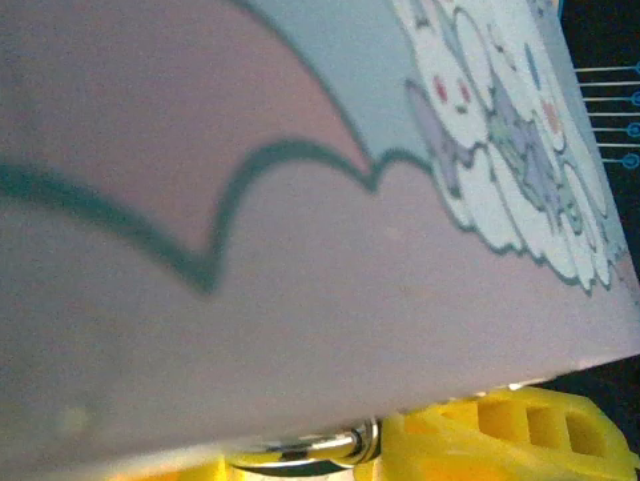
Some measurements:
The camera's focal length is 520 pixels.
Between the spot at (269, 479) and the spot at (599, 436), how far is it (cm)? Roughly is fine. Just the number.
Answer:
14
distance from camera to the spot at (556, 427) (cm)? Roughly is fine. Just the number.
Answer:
13
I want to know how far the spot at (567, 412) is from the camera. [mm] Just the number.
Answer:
132
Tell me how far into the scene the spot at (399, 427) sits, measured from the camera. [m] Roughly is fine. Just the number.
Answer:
0.08
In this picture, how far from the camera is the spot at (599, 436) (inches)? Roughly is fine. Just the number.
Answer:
5
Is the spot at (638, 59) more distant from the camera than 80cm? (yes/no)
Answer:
No.
